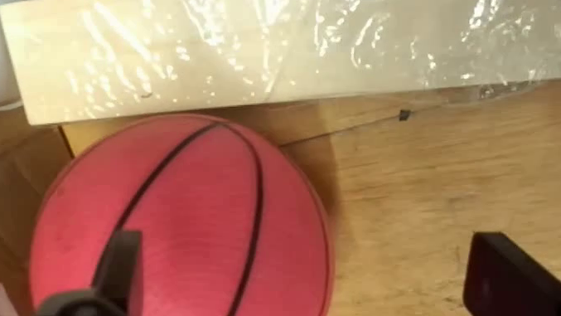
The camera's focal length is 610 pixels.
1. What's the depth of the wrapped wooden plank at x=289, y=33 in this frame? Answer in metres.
Depth: 0.228 m.
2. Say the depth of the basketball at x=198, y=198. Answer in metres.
I'd estimate 0.209 m.
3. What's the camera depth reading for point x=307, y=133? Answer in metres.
Estimated at 0.273 m.
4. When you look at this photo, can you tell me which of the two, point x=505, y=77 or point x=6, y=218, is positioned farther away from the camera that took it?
Point x=6, y=218 is the more distant one.
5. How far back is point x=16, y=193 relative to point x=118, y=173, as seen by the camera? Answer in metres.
About 0.050 m.
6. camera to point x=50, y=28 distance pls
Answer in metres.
It's roughly 0.240 m from the lens.
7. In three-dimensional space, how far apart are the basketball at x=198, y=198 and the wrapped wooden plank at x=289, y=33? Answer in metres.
About 0.070 m, straight-line.
